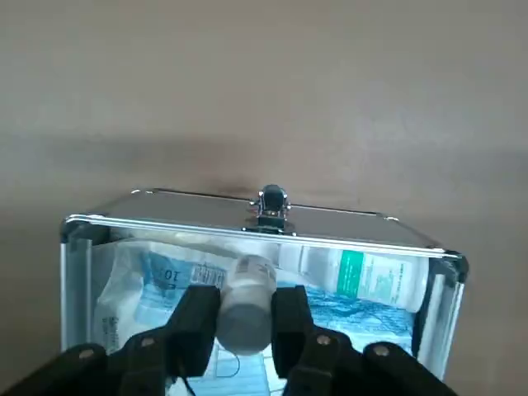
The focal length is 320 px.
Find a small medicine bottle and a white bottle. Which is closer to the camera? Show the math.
Small medicine bottle: pixel (247, 289), depth ≈ 13.4 cm
White bottle: pixel (371, 277), depth ≈ 21.3 cm
Depths: 13.4 < 21.3
Closer: small medicine bottle
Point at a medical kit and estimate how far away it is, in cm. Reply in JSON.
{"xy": [247, 228], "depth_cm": 19.8}
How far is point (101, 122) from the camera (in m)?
0.296
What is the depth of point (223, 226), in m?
0.197
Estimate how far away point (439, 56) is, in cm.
28.8
